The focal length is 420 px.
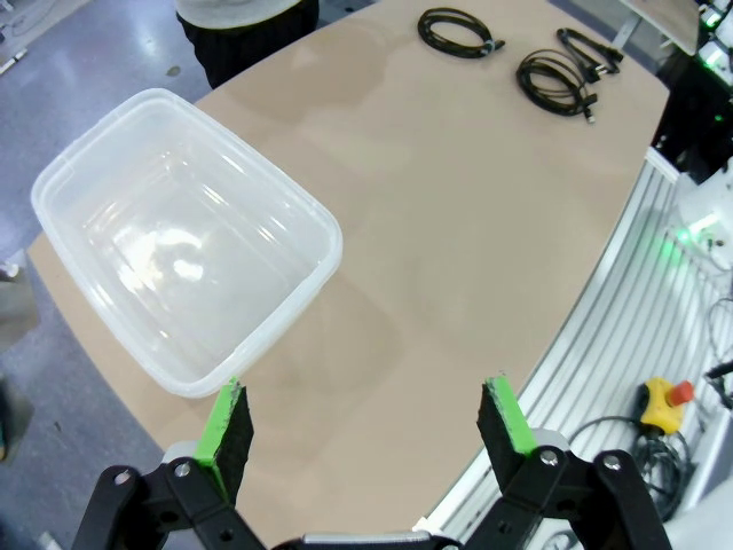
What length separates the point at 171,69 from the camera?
70.62 inches

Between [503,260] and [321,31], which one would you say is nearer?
[503,260]

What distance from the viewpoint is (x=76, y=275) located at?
0.313 meters

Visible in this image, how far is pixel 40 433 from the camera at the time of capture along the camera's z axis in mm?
1115

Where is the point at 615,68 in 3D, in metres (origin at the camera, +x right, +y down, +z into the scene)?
(0.557, -0.478, 0.713)

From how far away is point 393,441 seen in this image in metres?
0.409

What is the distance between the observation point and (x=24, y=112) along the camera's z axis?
1.629 metres

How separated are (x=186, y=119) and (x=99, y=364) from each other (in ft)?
0.979

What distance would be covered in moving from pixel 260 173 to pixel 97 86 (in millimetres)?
2108

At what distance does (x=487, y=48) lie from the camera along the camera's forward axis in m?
0.651

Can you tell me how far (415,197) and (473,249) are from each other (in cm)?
10.0

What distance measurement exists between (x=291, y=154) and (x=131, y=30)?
2357 millimetres

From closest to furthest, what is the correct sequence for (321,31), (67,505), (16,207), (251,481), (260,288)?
(251,481) < (260,288) < (321,31) < (67,505) < (16,207)

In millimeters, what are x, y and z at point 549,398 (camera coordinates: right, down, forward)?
(290, 180, 591)

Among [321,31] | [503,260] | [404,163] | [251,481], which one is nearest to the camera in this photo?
[251,481]

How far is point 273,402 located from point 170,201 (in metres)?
0.286

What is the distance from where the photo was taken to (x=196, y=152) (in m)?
0.467

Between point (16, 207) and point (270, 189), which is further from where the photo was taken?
point (16, 207)

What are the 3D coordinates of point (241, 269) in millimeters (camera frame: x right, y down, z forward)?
(-142, -16, 462)

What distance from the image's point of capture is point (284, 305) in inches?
13.25

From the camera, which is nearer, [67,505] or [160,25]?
[67,505]

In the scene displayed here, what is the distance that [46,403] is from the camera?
3.811 feet

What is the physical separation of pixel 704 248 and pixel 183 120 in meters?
1.020
